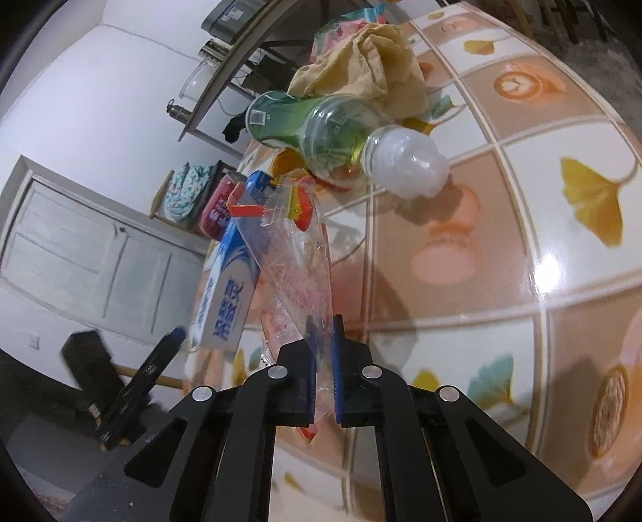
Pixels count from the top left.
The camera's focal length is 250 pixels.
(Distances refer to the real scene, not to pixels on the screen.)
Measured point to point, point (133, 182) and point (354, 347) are 1874 mm apart.
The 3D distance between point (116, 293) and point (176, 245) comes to 645 mm.
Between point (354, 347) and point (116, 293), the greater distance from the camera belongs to point (116, 293).
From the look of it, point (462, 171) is 99 mm from the camera.
